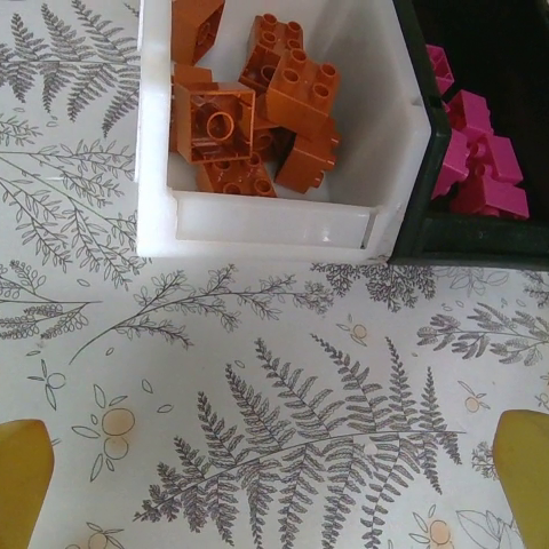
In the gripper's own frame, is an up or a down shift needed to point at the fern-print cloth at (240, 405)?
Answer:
down
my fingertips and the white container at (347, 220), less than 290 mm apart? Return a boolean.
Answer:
True
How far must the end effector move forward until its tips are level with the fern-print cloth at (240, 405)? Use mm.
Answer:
86
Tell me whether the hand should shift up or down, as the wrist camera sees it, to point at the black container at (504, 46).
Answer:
up
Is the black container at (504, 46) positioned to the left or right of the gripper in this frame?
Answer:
right
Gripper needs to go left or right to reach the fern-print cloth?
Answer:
left
